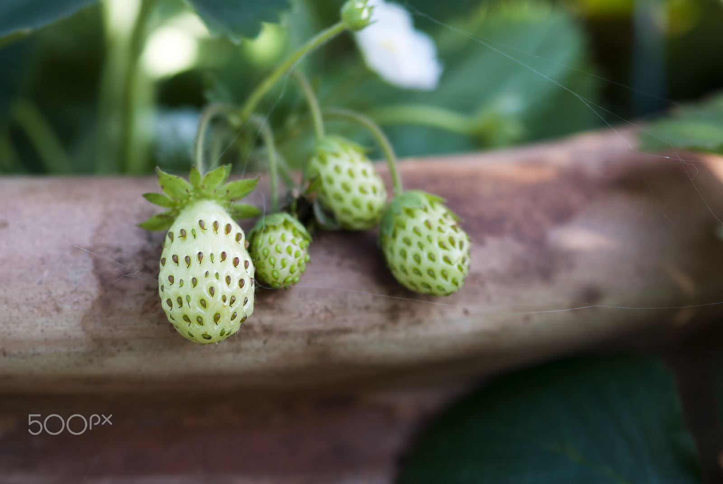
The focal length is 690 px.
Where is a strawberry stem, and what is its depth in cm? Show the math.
Pixel: (288, 67)
Endpoints: (238, 113), (343, 21)
Size in the image = sqrt((343 - 238)**2 + (113 - 21)**2) = 140 px
Actual size ~ 2.4 cm
Distance = focal length * actual size / size in the image = 690 * 2.4 / 140 = 11.8 cm
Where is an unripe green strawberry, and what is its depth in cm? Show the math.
Pixel: (204, 255)
Endpoints: (197, 172), (210, 341)
Size in the image = sqrt((210 - 197)**2 + (341 - 172)**2) = 169 px
Actual size ~ 2.4 cm
Distance = focal length * actual size / size in the image = 690 * 2.4 / 169 = 9.8 cm
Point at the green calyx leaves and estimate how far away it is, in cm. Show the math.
Pixel: (199, 192)
Endpoints: (147, 199), (255, 186)
Size in the image = sqrt((255 - 147)**2 + (199 - 186)**2) = 109 px
Actual size ~ 1.7 cm
Distance = focal length * actual size / size in the image = 690 * 1.7 / 109 = 10.8 cm
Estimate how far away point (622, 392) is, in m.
0.148
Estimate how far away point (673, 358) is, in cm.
16.6
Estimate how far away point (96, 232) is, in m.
0.118
